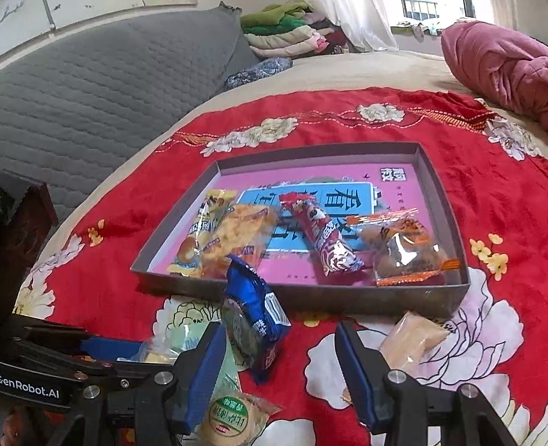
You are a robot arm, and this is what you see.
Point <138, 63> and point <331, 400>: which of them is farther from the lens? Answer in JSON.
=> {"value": "point <138, 63>"}
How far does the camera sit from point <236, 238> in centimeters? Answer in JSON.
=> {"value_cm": 22.3}
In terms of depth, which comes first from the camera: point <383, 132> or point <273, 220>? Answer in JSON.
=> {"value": "point <273, 220>"}
